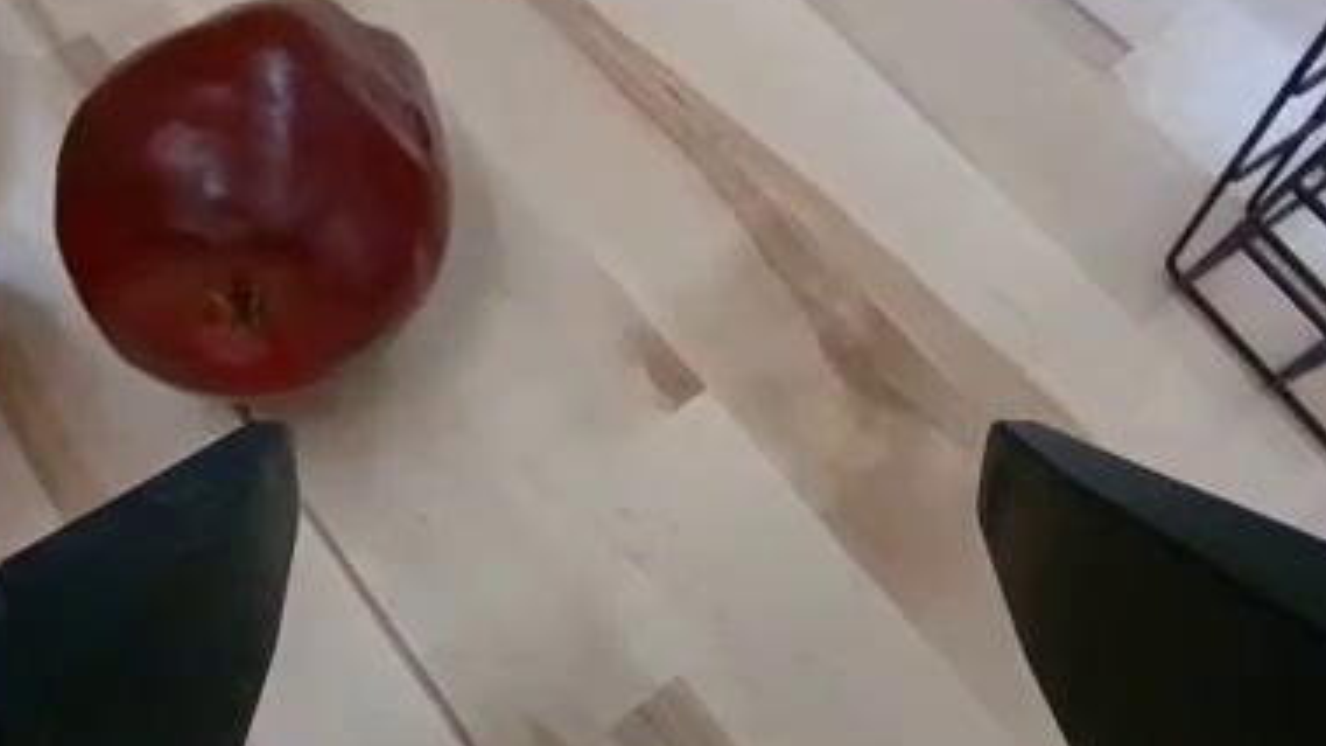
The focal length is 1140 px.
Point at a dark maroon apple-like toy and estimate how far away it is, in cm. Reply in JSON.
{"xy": [253, 194], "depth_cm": 20.0}
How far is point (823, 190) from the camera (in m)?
0.274
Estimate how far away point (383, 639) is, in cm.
23.6
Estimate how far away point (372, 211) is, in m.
0.211
